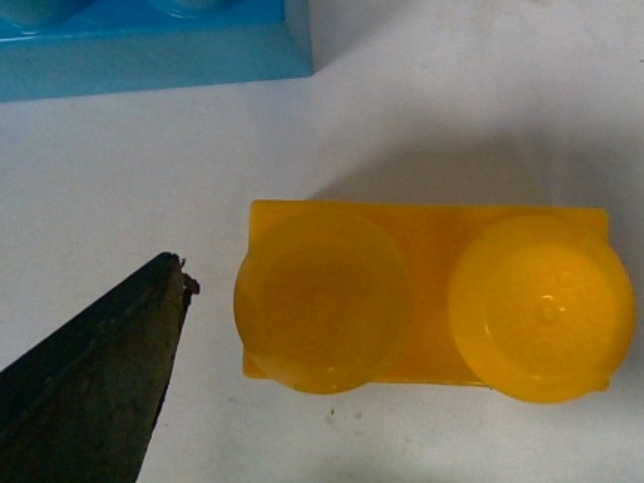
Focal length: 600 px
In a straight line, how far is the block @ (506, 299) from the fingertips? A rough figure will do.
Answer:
2 cm.
